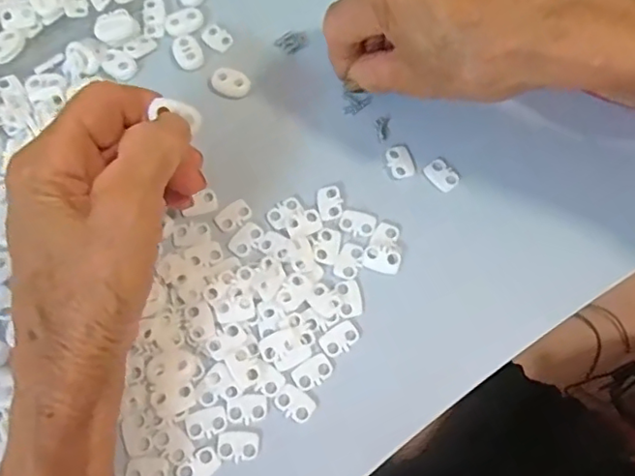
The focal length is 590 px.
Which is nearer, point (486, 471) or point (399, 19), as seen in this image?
point (399, 19)

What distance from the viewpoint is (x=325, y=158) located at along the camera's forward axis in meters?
0.31

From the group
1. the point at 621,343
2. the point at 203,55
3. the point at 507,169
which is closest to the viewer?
the point at 507,169

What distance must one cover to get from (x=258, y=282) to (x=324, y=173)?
6.8cm

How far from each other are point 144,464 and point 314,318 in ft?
0.32

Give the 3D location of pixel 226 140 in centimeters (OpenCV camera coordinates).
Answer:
(-4.8, -5.2, 31.6)

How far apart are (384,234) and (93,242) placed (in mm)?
139

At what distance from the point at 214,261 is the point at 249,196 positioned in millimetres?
39

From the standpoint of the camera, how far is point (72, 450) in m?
0.21

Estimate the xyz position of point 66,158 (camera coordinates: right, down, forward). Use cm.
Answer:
(-9.5, -3.0, 22.7)

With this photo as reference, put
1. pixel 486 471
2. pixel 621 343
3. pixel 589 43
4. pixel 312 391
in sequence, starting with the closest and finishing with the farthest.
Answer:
pixel 589 43
pixel 312 391
pixel 486 471
pixel 621 343

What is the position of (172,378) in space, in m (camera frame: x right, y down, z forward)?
(-0.065, 0.063, 0.267)

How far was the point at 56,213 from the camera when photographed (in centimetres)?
21.7

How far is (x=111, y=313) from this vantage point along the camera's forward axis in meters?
0.21

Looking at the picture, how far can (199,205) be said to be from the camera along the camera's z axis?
11.94 inches

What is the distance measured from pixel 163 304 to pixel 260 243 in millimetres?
55

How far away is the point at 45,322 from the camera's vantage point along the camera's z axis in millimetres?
210

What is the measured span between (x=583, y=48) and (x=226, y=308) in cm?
18.6

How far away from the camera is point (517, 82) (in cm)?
23.0

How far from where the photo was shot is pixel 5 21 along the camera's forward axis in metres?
0.33

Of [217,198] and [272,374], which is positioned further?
[217,198]

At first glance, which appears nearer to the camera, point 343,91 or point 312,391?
point 312,391

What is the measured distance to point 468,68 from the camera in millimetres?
236
